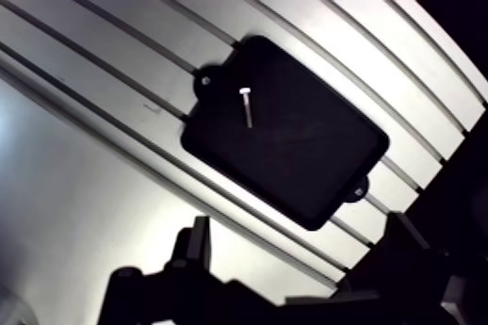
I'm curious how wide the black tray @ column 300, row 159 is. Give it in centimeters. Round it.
15 cm.

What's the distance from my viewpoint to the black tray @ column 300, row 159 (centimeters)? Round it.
41 cm.

